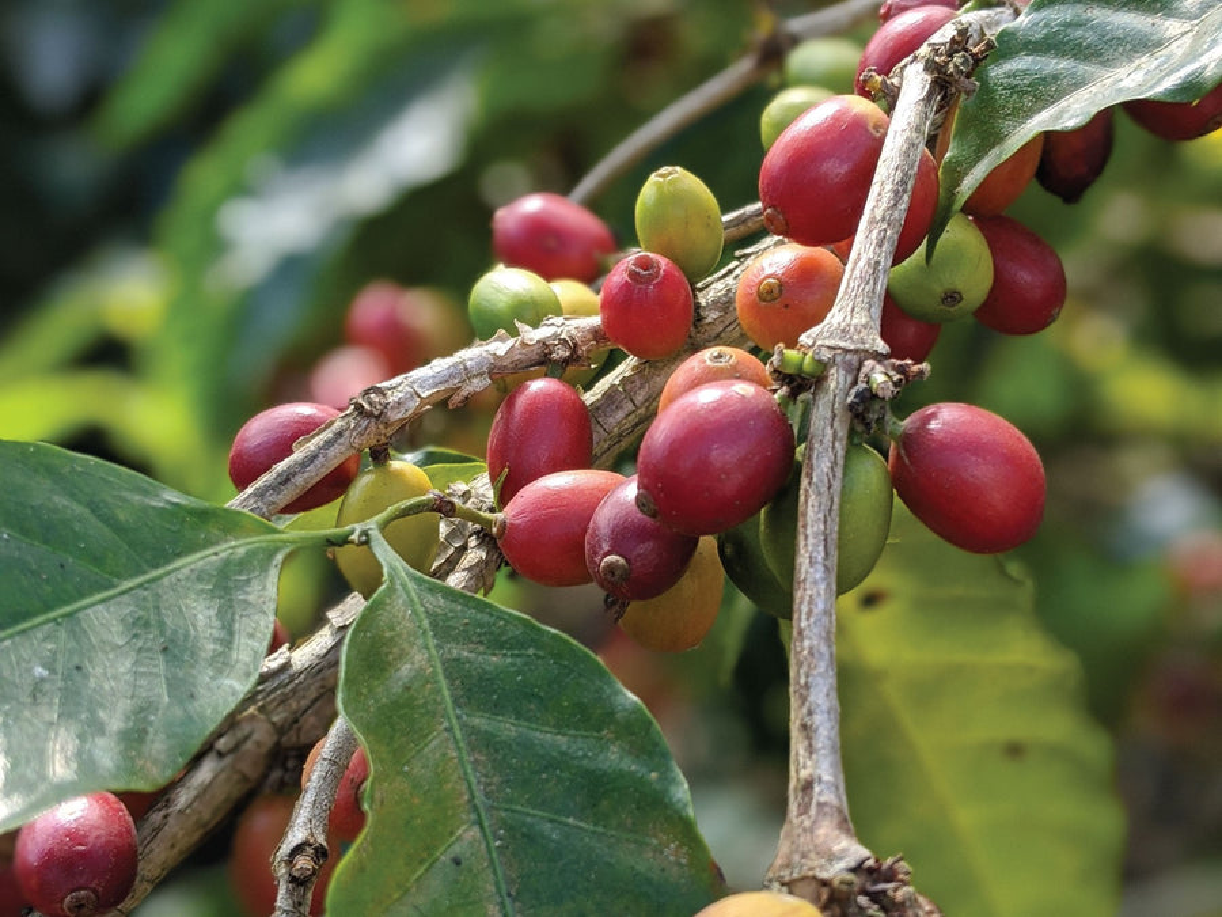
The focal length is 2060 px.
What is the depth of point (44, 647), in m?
0.201
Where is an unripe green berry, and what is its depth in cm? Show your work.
Pixel: (680, 220)
Endpoints: (656, 171), (706, 273)
Span in the image = sqrt((706 - 656)^2 + (273 - 171)^2) = 114 px
Actual span: about 1.3 cm
Distance from the camera = focal length * actual span / span in the image = 2060 * 1.3 / 114 = 23.5 cm
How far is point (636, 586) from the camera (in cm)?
20.8
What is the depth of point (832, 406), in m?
0.197
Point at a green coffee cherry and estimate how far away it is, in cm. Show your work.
Pixel: (852, 519)
Endpoints: (769, 563), (890, 485)
Span in the image = sqrt((890 - 769)^2 + (563 - 485)^2) = 144 px
Actual span: about 1.4 cm
Distance from the camera = focal length * actual span / span in the image = 2060 * 1.4 / 144 = 20.0 cm
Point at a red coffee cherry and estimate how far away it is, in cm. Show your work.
Pixel: (837, 177)
Endpoints: (763, 163), (937, 194)
Span in the image = sqrt((937 - 763)^2 + (194 - 163)^2) = 177 px
Actual span: about 1.9 cm
Distance from the camera = focal length * actual span / span in the image = 2060 * 1.9 / 177 = 22.1 cm
